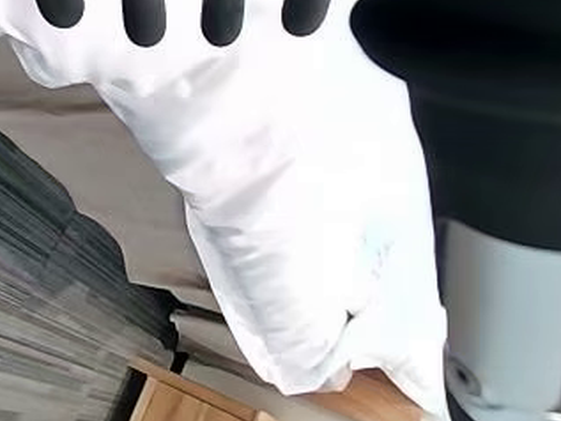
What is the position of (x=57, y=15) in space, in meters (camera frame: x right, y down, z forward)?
(-0.070, -0.061, 0.163)

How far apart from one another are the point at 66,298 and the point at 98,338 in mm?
177

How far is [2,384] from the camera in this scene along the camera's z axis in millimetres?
995

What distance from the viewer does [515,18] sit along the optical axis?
2.60 inches

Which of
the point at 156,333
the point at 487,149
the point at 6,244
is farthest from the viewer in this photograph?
the point at 156,333

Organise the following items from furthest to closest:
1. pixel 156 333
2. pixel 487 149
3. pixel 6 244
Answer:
1. pixel 156 333
2. pixel 6 244
3. pixel 487 149

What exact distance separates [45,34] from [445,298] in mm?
248

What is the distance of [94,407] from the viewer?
1.278m

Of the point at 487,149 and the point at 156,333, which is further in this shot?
the point at 156,333

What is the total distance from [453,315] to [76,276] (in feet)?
3.516

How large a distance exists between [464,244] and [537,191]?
2.2 cm

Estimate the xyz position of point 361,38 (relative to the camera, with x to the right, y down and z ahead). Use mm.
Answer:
(12, -26, 83)

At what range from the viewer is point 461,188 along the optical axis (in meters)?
0.095

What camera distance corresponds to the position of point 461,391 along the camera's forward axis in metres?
0.153

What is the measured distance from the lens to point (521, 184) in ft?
0.285

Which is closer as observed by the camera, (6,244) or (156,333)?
(6,244)

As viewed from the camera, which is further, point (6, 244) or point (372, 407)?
point (372, 407)

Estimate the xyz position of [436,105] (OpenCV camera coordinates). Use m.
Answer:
(0.023, -0.016, 0.083)

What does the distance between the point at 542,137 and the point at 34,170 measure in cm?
96.6

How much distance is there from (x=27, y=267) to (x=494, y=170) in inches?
40.06

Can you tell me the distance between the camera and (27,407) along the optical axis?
3.513 ft

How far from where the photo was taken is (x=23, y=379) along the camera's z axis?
1.039 meters

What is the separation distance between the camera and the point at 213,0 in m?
0.165
